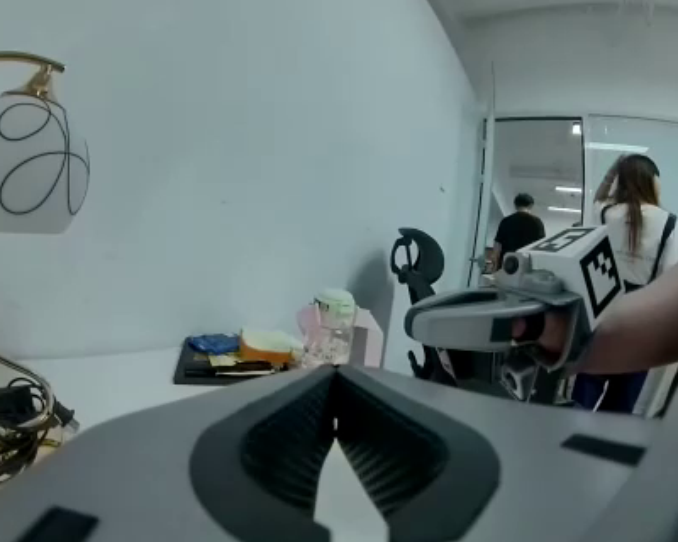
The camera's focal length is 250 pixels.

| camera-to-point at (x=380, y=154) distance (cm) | 83.6 |
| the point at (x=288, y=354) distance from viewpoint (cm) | 47.6 |
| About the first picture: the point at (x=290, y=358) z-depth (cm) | 47.8 |
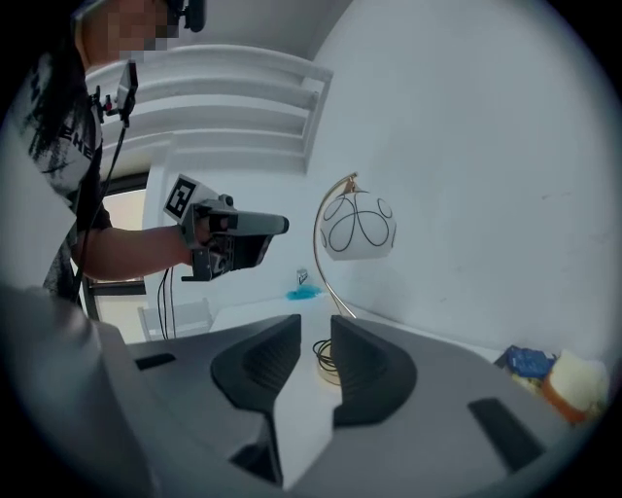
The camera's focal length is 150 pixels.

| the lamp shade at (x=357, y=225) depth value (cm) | 20.5 |
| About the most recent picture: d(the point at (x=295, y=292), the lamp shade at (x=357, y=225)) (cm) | 67.3 |
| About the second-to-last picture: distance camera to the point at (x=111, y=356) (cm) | 36.5 |
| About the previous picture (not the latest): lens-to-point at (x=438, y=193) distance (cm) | 127.0 |
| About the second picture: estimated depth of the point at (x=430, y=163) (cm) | 28.5 |
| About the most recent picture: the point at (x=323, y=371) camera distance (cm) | 25.4 |
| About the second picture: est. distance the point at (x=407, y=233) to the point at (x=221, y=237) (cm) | 44.3 |
